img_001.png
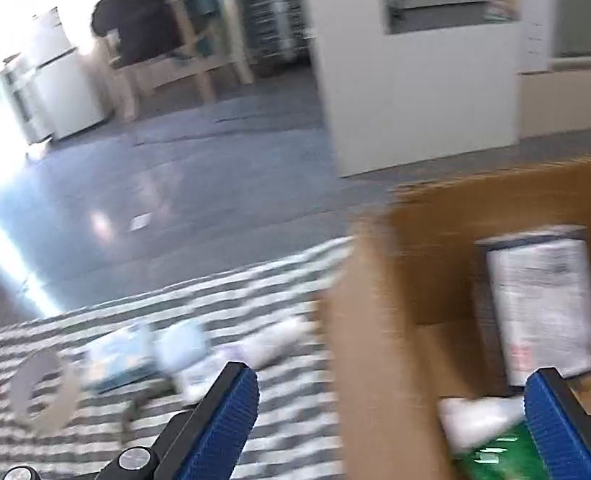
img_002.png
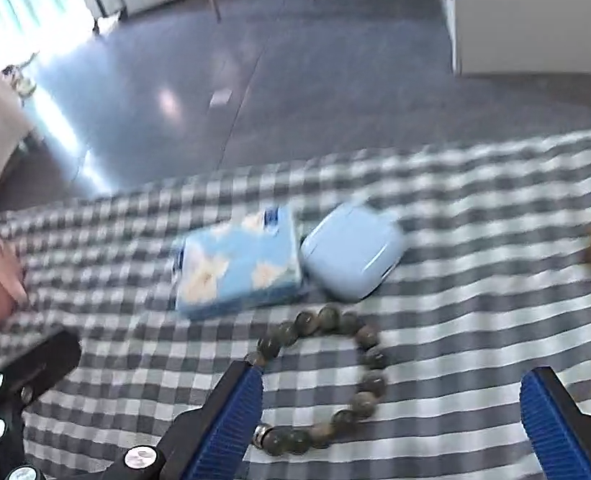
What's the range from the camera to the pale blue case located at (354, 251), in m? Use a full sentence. The pale blue case located at (354, 251) sits 0.22 metres from the camera.
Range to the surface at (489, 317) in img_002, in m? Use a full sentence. In camera coordinates, the surface at (489, 317) in img_002 has a depth of 0.19 metres.
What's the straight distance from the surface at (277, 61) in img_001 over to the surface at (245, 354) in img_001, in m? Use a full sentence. Measured point to point, the surface at (277, 61) in img_001 and the surface at (245, 354) in img_001 are 2.17 metres apart.
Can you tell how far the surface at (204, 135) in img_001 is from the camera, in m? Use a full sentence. The surface at (204, 135) in img_001 has a depth from the camera of 1.90 metres.
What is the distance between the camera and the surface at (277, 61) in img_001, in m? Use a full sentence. From the lens, the surface at (277, 61) in img_001 is about 2.24 metres away.
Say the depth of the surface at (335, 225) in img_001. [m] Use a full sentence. The estimated depth of the surface at (335, 225) in img_001 from the camera is 1.24 metres.
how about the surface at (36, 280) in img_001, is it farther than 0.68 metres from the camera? yes
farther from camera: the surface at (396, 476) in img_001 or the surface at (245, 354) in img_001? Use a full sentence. Comparing the surface at (245, 354) in img_001 and the surface at (396, 476) in img_001, the more distant object is the surface at (245, 354) in img_001.
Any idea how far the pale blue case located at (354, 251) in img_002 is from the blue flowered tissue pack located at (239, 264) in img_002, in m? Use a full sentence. Going straight from the pale blue case located at (354, 251) in img_002 to the blue flowered tissue pack located at (239, 264) in img_002 covers 0.06 metres.
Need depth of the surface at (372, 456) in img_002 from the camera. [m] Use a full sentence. The estimated depth of the surface at (372, 456) in img_002 from the camera is 0.18 metres.
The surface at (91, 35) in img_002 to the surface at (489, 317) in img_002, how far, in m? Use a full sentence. In the real scene, the surface at (91, 35) in img_002 and the surface at (489, 317) in img_002 are separated by 2.90 metres, point to point.
